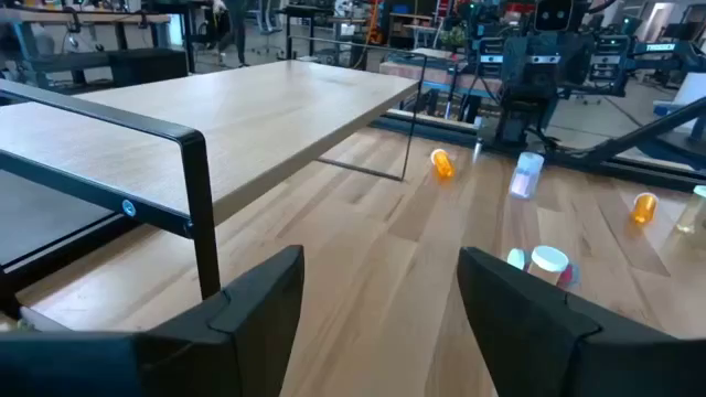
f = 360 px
(1) hmm, the white cap at pixel (549, 258)... left of my hand or right?
Solution: Right, I think.
(2) How far does the hand need to go straight ahead to be even with the white cap at pixel (549, 258) (inches)?
Solution: 6.3 inches or so.
